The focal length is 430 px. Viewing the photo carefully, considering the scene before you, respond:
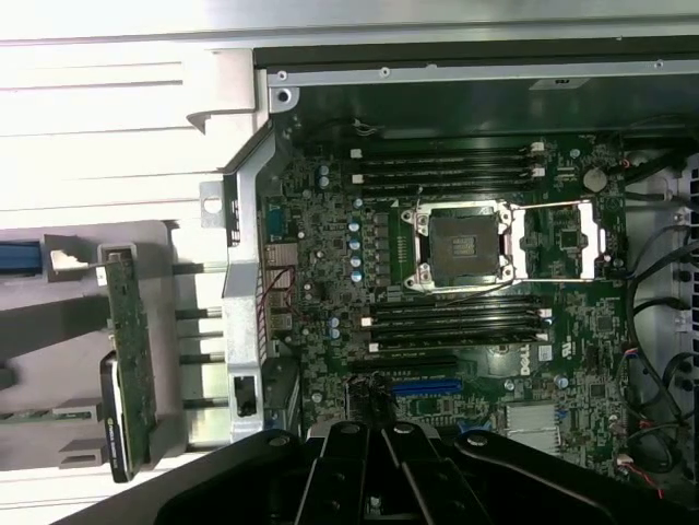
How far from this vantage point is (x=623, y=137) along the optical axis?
0.36 metres

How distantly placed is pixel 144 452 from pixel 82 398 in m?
0.09

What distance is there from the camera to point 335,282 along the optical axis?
1.177 feet

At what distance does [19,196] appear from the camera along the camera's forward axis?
368 mm

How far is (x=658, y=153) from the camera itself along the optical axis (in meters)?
0.38

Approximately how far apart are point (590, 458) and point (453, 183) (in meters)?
0.27

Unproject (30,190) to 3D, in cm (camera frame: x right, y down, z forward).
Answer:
(-27.6, -6.6, 36.8)

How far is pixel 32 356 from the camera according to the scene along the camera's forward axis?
36.7cm

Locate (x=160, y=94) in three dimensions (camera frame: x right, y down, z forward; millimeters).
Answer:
(-162, -149, 367)

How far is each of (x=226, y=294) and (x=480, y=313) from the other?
0.23 meters

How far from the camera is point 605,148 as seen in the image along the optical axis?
1.186 ft

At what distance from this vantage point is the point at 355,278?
0.35 metres

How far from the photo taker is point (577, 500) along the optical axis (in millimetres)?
80

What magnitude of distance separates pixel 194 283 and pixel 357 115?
0.20 metres

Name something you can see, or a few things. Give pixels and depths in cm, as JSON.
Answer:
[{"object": "holder", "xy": [55, 361], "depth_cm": 36.8}, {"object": "gpu", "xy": [125, 361], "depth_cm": 30.0}, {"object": "motherboard", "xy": [328, 275], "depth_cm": 35.8}]
